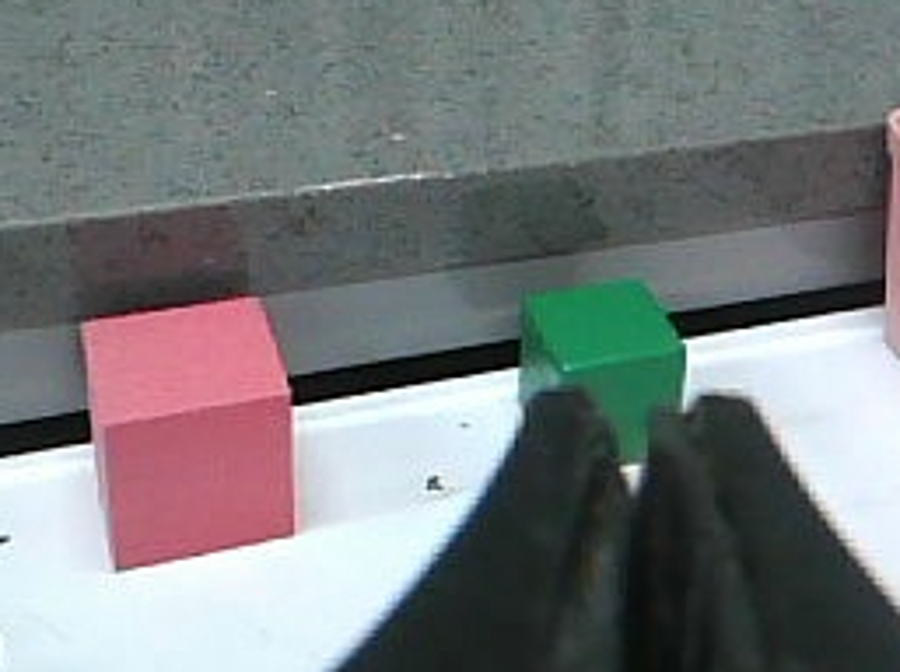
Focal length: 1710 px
Judging by the image, how wide do you think the pink cube at (187,379) is?
Answer: 2.3 inches
Depth to the pink cube at (187,379), please.
Answer: 22.1 inches
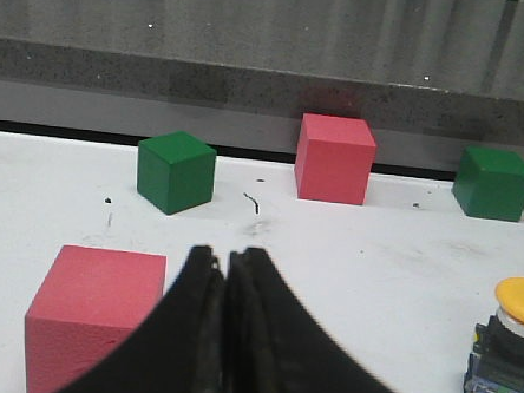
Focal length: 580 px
Judging by the image, how wide do you think the green cube at (177,164) is?
Answer: 2.5 inches
Depth to the green cube at (177,164), please.
Answer: 18.0 inches
